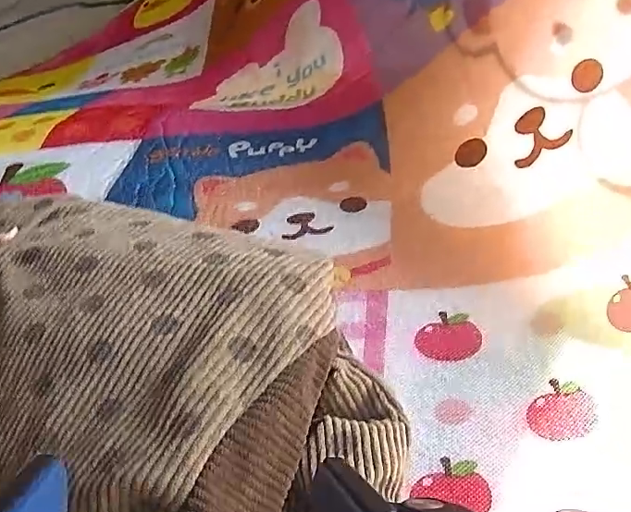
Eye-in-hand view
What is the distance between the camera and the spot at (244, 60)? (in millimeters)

Approximately 655 mm

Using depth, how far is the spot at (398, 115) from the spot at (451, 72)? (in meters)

Approximately 0.048 m

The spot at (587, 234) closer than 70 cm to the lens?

Yes

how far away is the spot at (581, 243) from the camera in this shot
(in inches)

Approximately 12.5 in

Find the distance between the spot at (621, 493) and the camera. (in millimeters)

Approximately 219 mm

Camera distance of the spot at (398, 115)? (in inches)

Approximately 18.2 in

